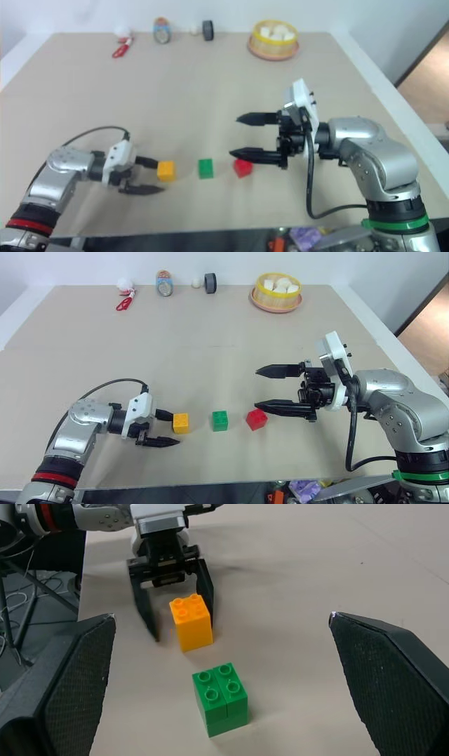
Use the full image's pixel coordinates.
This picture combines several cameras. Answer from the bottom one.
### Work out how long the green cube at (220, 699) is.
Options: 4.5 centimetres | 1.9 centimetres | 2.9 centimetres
4.5 centimetres

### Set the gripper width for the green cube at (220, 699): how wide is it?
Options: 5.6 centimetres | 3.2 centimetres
3.2 centimetres

